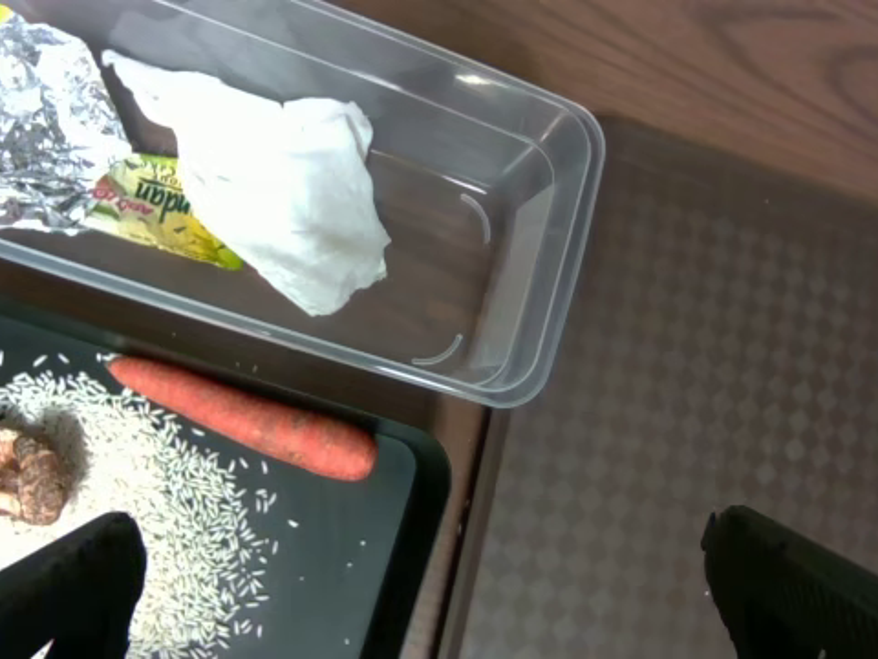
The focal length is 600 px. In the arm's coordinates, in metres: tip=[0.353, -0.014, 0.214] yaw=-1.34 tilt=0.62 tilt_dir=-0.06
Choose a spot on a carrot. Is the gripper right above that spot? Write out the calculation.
Carrot: pixel (302, 438)
Going straight down, the gripper lands at: (343, 452)
Offset right in the picture: about -0.020 m
Offset up in the picture: about 0.007 m
Picture right, in the arm's axes = (cos(yaw), sin(yaw)) = (cos(-1.34), sin(-1.34)) = (0.229, -0.973)
Picture up, in the arm's axes = (-sin(yaw), cos(yaw)) = (0.973, 0.229)
Move = offset right * picture right + offset up * picture up = -0.020 * (0.229, -0.973) + 0.007 * (0.973, 0.229) = (0.002, 0.021) m
New position = tip + move = (0.353, -0.014) + (0.002, 0.021) = (0.355, 0.007) m
Length of the move = sqrt(0.002^2 + 0.021^2) = 0.021 m
Lined up (within 0.02 m)? 0.021 >= 0.02, so no
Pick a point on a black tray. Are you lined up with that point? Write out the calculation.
Black tray: pixel (342, 579)
Going straight down, the gripper lands at: (343, 452)
Offset right in the picture: about 0.003 m
Offset up in the picture: about -0.066 m
Picture right, in the arm's axes = (cos(yaw), sin(yaw)) = (cos(-1.34), sin(-1.34)) = (0.229, -0.973)
Picture up, in the arm's axes = (-sin(yaw), cos(yaw)) = (0.973, 0.229)
Move = offset right * picture right + offset up * picture up = 0.003 * (0.229, -0.973) + (-0.066) * (0.973, 0.229) = (-0.064, -0.018) m
New position = tip + move = (0.353, -0.014) + (-0.064, -0.018) = (0.289, -0.032) m
Length of the move = sqrt((-0.064)^2 + (-0.018)^2) = 0.066 m
Lined up (within 0.02 m)? 0.066 >= 0.02, so no
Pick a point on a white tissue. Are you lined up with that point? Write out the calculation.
White tissue: pixel (278, 185)
Going straight down, the gripper lands at: (343, 452)
Offset right in the picture: about -0.036 m
Offset up in the picture: about 0.128 m
Picture right, in the arm's axes = (cos(yaw), sin(yaw)) = (cos(-1.34), sin(-1.34)) = (0.229, -0.973)
Picture up, in the arm's axes = (-sin(yaw), cos(yaw)) = (0.973, 0.229)
Move = offset right * picture right + offset up * picture up = -0.036 * (0.229, -0.973) + 0.128 * (0.973, 0.229) = (0.116, 0.064) m
New position = tip + move = (0.353, -0.014) + (0.116, 0.064) = (0.469, 0.050) m
Length of the move = sqrt(0.116^2 + 0.064^2) = 0.132 m
Lined up (within 0.02 m)? 0.132 >= 0.02, so no
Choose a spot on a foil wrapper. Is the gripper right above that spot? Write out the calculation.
Foil wrapper: pixel (50, 143)
Going straight down, the gripper lands at: (343, 452)
Offset right in the picture: about -0.144 m
Offset up in the picture: about 0.145 m
Picture right, in the arm's axes = (cos(yaw), sin(yaw)) = (cos(-1.34), sin(-1.34)) = (0.229, -0.973)
Picture up, in the arm's axes = (-sin(yaw), cos(yaw)) = (0.973, 0.229)
Move = offset right * picture right + offset up * picture up = -0.144 * (0.229, -0.973) + 0.145 * (0.973, 0.229) = (0.108, 0.173) m
New position = tip + move = (0.353, -0.014) + (0.108, 0.173) = (0.461, 0.159) m
Length of the move = sqrt(0.108^2 + 0.173^2) = 0.204 m
Lined up (within 0.02 m)? 0.204 >= 0.02, so no
